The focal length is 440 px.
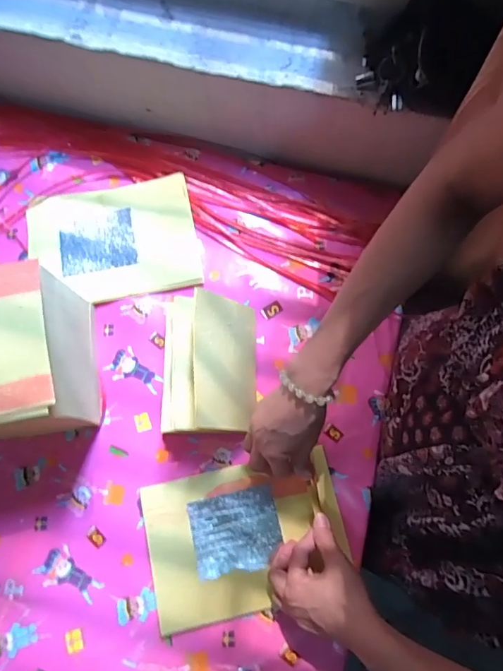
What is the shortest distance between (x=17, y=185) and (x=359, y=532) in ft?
2.204

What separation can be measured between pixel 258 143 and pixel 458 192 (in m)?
0.380

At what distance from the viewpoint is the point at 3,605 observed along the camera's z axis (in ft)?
1.641

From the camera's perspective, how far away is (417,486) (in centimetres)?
46.1

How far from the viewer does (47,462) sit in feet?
1.807

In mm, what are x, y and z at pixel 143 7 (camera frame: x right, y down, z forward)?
(-139, -423, 571)

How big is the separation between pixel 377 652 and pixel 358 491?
0.179 metres

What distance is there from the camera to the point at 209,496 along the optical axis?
0.530 m

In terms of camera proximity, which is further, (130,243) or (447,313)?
(130,243)

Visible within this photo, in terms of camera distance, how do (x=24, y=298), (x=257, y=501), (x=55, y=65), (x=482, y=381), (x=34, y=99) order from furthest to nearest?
(x=34, y=99)
(x=55, y=65)
(x=257, y=501)
(x=24, y=298)
(x=482, y=381)

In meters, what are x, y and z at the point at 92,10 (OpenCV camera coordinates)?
(-0.203, -0.413, 0.564)

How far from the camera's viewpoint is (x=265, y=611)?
496mm

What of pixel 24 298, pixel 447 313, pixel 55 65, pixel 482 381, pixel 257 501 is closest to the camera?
pixel 482 381

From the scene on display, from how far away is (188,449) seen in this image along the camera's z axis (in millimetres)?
551

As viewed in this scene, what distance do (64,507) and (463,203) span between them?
1.758ft

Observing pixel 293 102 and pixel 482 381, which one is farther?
pixel 293 102

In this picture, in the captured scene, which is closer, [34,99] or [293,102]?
[293,102]

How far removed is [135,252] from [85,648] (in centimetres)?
48.5

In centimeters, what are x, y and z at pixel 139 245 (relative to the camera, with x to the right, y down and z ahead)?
(-15.9, -12.7, 62.2)

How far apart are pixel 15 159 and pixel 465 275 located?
2.208 ft

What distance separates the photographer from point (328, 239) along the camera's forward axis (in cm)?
61.9

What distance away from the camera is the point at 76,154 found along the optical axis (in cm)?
66.3

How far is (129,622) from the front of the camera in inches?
19.49
